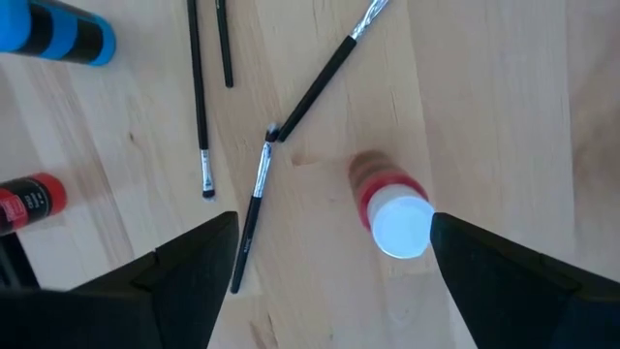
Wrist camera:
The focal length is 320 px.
[request] What forward distance along the tool axis separates the fingertips from the blue bottle near 50,30?
(1) 83 mm (2) 56 mm
[reply] (1)
[request] what depth is the small red paint bottle near 33,194 at
(1) 216 mm (2) 426 mm (3) 109 mm
[reply] (1)
[request] With respect to the gripper, is the blue bottle near 50,30 located on the left or on the right?
(1) right (2) left
[reply] (2)
[request] Which way is the small red paint bottle near 33,194 from the fingertips, left or right, and how far?
(1) right 201 mm (2) left 201 mm
[reply] (2)
